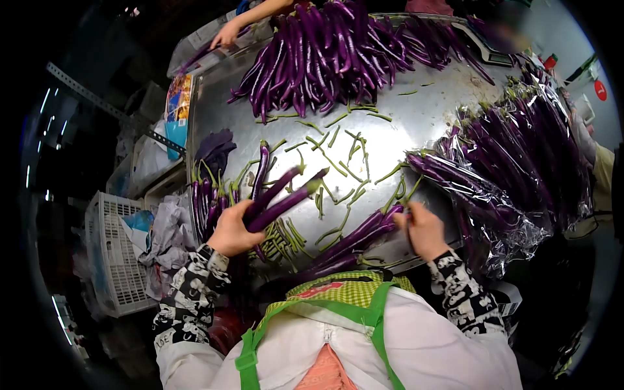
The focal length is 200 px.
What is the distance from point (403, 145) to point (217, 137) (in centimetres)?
64.2

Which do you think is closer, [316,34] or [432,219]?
[432,219]

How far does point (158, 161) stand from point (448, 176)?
4.599 ft

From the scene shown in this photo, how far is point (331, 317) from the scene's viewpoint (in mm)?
205

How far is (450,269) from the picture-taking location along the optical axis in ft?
0.993

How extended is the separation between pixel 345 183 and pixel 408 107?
34.3 cm

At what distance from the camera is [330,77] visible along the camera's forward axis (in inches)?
21.28

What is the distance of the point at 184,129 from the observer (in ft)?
2.581

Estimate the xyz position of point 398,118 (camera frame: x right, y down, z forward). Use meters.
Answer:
(0.244, -0.250, 0.588)

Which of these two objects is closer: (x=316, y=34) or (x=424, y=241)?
(x=424, y=241)

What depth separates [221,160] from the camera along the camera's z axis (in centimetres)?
62.8

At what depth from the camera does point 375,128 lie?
588 mm

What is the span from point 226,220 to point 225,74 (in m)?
0.861

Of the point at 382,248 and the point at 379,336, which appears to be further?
the point at 382,248

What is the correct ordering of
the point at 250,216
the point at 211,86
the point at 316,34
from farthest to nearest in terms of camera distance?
the point at 211,86
the point at 316,34
the point at 250,216

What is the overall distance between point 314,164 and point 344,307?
0.456 metres

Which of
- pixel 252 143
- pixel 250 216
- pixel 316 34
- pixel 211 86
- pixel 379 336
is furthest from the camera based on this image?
pixel 211 86

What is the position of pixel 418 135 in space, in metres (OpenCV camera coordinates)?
(0.308, -0.191, 0.573)

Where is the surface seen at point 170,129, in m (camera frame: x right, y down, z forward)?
(-0.786, -0.336, 0.766)

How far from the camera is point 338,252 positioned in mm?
495

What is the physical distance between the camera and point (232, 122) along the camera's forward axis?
0.684m

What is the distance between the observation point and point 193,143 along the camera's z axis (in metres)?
0.694

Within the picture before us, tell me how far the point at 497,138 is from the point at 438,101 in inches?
12.28
